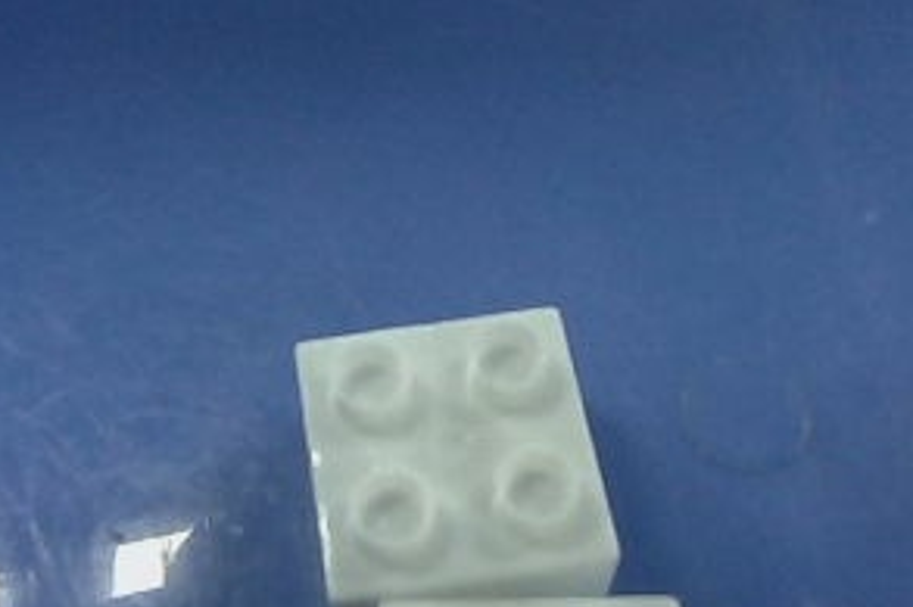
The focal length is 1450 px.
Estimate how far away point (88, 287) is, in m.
0.198
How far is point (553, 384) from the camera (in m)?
0.168
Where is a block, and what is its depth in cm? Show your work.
Pixel: (450, 434)
Opposite edges: (315, 485), (590, 448)
Apparent size = sqrt((590 - 315)^2 + (485 - 448)^2) = 277 px
Real size ≈ 3.1 cm
Distance = focal length * real size / apparent size = 1450 * 3.1 / 277 = 16.2 cm
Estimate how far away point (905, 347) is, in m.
0.193
